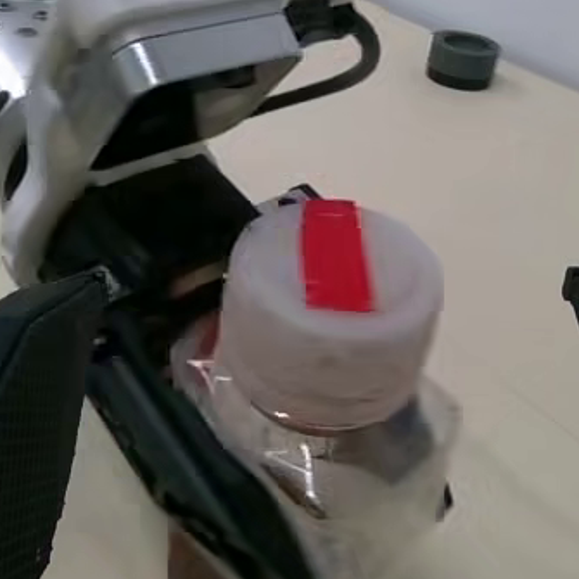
with the red label strip as reference, is the bottle up or down in the image down
The red label strip wider than 1.1 in? Answer yes or no. No
